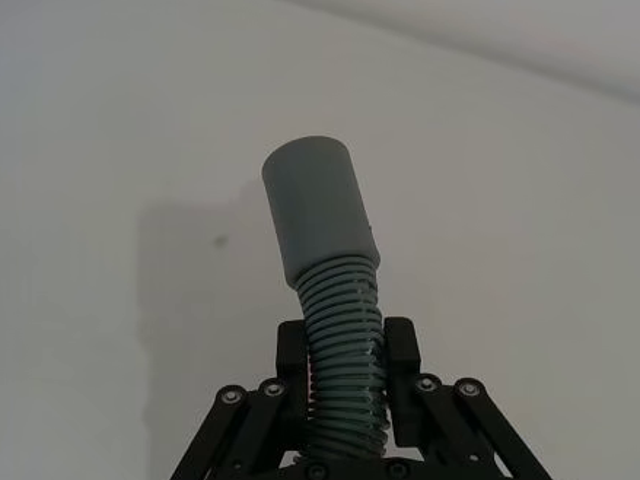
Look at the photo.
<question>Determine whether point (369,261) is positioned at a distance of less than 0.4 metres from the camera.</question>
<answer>yes</answer>
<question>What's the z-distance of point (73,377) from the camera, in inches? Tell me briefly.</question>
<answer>Looking through the camera, point (73,377) is about 7.7 inches away.</answer>
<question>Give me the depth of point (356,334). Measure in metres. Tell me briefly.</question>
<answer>From where the picture was taken, point (356,334) is about 0.152 metres away.</answer>
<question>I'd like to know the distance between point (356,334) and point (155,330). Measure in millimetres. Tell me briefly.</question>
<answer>The distance separating point (356,334) and point (155,330) is roughly 90 millimetres.</answer>
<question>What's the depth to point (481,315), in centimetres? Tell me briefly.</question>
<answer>Looking through the camera, point (481,315) is about 22.8 centimetres away.</answer>
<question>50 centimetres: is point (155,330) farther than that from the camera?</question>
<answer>no</answer>
